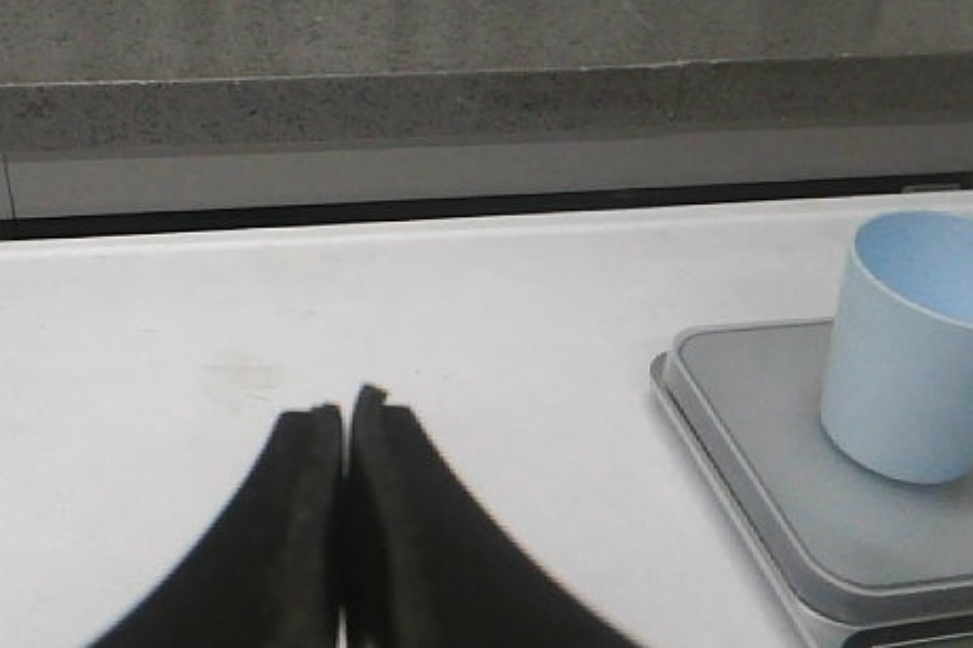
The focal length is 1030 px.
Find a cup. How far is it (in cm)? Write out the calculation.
Location: (921, 368)
Edge pixels: (919, 212), (919, 482)
Span in the image = 482 - 212 = 270 px
Real span ≈ 10.0 cm
Distance = focal length * real span / span in the image = 1030 * 10.0 / 270 = 38.1 cm
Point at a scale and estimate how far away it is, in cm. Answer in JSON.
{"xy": [893, 577], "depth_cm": 35.5}
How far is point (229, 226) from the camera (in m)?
0.60
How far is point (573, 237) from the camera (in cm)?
60.0
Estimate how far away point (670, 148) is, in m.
0.62
